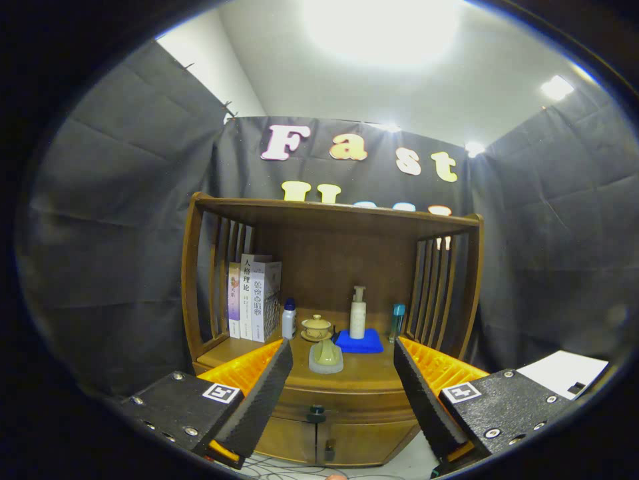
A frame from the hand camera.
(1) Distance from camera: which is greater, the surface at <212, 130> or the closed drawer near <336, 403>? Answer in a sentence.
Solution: Between the surface at <212, 130> and the closed drawer near <336, 403>, the one lying at greater depth is the surface at <212, 130>.
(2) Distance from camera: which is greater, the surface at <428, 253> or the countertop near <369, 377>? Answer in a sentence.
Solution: Between the surface at <428, 253> and the countertop near <369, 377>, the one lying at greater depth is the surface at <428, 253>.
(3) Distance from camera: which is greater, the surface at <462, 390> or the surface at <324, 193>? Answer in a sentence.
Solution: Between the surface at <462, 390> and the surface at <324, 193>, the one lying at greater depth is the surface at <324, 193>.
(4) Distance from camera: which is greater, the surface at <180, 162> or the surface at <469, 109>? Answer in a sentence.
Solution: Between the surface at <180, 162> and the surface at <469, 109>, the one lying at greater depth is the surface at <469, 109>.
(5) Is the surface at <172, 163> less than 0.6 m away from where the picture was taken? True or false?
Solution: false
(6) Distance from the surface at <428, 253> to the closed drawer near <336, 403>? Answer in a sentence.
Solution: The actual distance between the closed drawer near <336, 403> and the surface at <428, 253> is close to 0.493 m.
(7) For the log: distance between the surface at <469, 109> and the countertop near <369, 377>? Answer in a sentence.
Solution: The surface at <469, 109> and the countertop near <369, 377> are 2.619 m apart.
